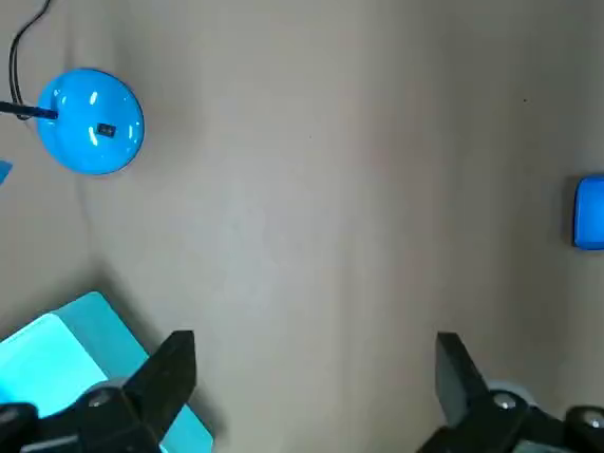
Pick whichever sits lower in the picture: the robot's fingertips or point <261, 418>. Point <261, 418>.
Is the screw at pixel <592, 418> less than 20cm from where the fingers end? Yes.
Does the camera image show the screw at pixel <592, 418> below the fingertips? Yes.
